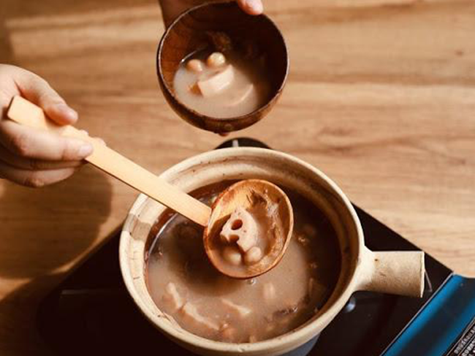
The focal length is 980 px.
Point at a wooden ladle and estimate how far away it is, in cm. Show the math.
Position in the image: (166, 188)
Edge pixels: (9, 110), (287, 241)
Apparent span = √((287 - 9)² + (241 - 110)²) = 307 px
Physical span ≈ 24.6 cm
Distance from the camera = focal length × physical span / apparent span = 980 × 24.6 / 307 = 78.5 cm
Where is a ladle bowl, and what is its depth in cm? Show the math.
Position in the image: (247, 202)
Edge pixels: (226, 275), (270, 182)
Apparent span = √((270 - 226)² + (275 - 182)²) = 103 px
Physical span ≈ 8.4 cm
Distance from the camera = focal length × physical span / apparent span = 980 × 8.4 / 103 = 79.9 cm
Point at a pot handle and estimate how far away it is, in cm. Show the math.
Position in the image: (392, 272)
Edge pixels: (361, 270), (423, 274)
Apparent span = √((423 - 361)² + (274 - 270)²) = 62 px
Physical span ≈ 4.8 cm
Distance from the camera = focal length × physical span / apparent span = 980 × 4.8 / 62 = 75.9 cm
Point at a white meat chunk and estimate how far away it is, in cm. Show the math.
Position in the image: (240, 229)
Edge pixels: (236, 208), (245, 251)
Apparent span = √((245 - 236)² + (251 - 208)²) = 44 px
Physical span ≈ 3.6 cm
Distance from the camera = focal length × physical span / apparent span = 980 × 3.6 / 44 = 80.2 cm
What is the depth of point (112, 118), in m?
1.033
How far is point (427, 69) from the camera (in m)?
1.052
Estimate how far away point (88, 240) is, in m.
0.941
